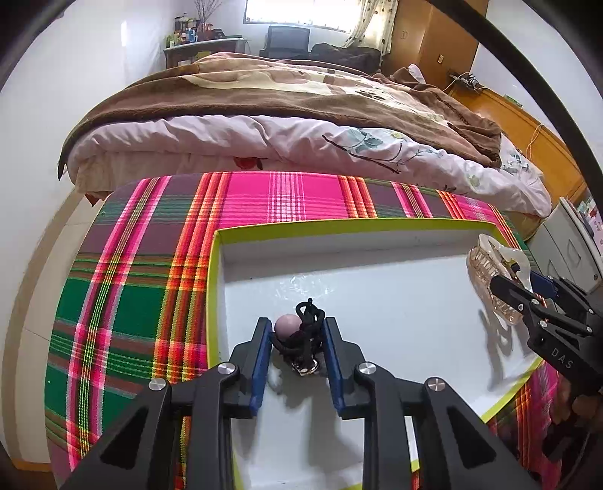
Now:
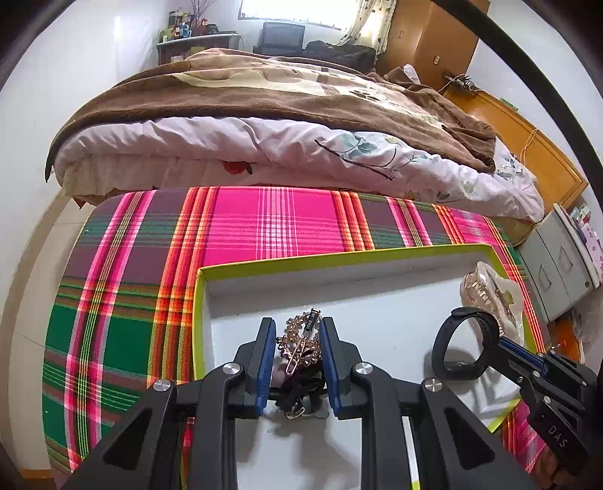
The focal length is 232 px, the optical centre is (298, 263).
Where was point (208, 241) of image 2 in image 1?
[222, 216]
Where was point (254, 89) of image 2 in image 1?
[262, 90]
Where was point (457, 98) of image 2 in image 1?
[462, 96]
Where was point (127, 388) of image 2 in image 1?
[134, 352]
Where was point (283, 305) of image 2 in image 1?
[296, 271]
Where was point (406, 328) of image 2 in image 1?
[414, 298]
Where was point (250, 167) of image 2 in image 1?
[261, 163]
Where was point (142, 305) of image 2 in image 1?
[155, 274]
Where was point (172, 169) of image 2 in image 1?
[185, 165]
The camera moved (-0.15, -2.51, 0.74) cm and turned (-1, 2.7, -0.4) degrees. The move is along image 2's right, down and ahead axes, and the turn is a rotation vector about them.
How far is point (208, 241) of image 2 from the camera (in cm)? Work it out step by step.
Same point in image 1: (222, 216)
Lens distortion: small
Without the rotation = (222, 216) rotated by (1, -2.7, 0.4) degrees = (210, 210)
Disparity in y = 210 - 241 = -31 px
Pixels from centre = 210 - 263 = -53 px
Depth = (focal length * move down - pixels from centre * move ahead) / disparity = (232 * (-2.51) - (-53) * 0.74) / (-31) = (-582.32 - (-39.22)) / (-31) = -543.1 / (-31) = 17.5 cm
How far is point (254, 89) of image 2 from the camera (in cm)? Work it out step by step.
Same point in image 1: (262, 90)
Lens distortion: too large to triangulate
Depth by eye ≈ 54.1 cm
